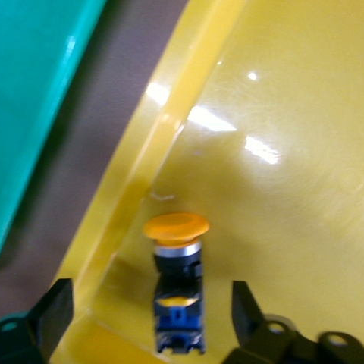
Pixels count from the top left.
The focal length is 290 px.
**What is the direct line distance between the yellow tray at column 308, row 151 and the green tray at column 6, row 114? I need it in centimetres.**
They're about 19.6 cm apart.

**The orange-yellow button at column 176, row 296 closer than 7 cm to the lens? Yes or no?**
No.

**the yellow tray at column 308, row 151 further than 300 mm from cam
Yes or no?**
No.

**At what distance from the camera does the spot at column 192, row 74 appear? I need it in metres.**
It's roughly 0.169 m from the lens.

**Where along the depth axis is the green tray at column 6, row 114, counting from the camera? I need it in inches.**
About 7.5 in.

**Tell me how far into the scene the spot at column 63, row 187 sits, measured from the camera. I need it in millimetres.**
195 mm, roughly.

